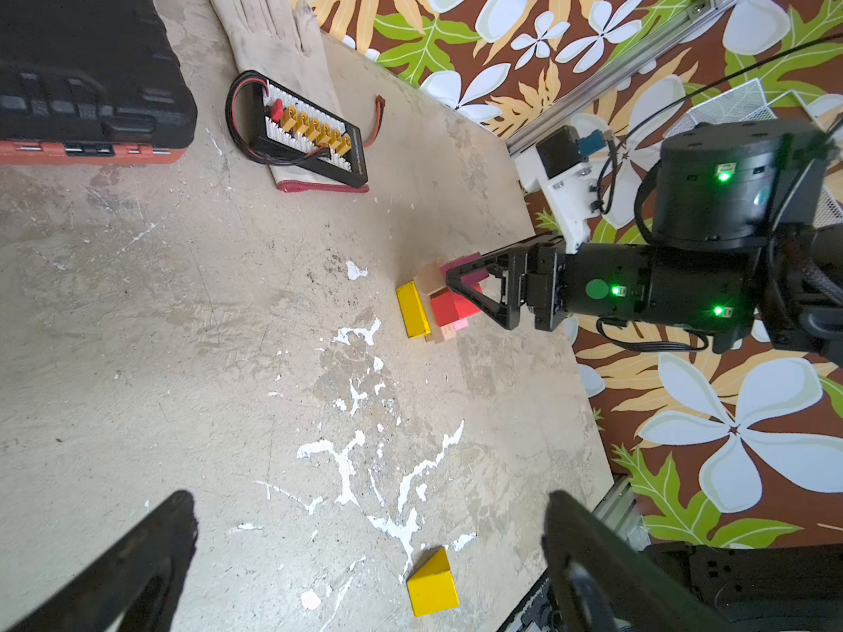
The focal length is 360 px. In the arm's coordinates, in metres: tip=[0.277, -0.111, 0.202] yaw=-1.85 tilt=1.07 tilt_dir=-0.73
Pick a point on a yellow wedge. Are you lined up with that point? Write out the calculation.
Yellow wedge: pixel (433, 585)
Spot straight below the gripper: (179, 504)
Offset right in the picture ≈ 0.218 m
Offset up in the picture ≈ -0.066 m
Picture right, in the arm's axes = (cos(yaw), sin(yaw)) = (cos(-1.85), sin(-1.85)) = (-0.276, -0.961)
Picture up, in the arm's axes = (-sin(yaw), cos(yaw)) = (0.961, -0.276)
Move = offset right · picture right + offset up · picture up = 0.218 · (-0.276, -0.961) + (-0.066) · (0.961, -0.276) = (-0.124, -0.191) m
New position = tip + move = (0.277, -0.111) + (-0.124, -0.191) = (0.153, -0.302) m
Distance to move = √((-0.124)² + (-0.191)²) = 0.228 m
Lined up (within 0.02 m)? 0.228 ≥ 0.02, so no
